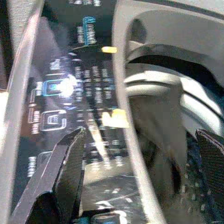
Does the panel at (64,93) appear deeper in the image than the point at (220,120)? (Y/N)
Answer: N
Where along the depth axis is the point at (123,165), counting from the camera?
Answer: 0.137 m from the camera.
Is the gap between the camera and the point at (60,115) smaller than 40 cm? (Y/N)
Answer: Y
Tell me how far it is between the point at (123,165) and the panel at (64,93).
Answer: Roughly 0.077 m in a straight line.
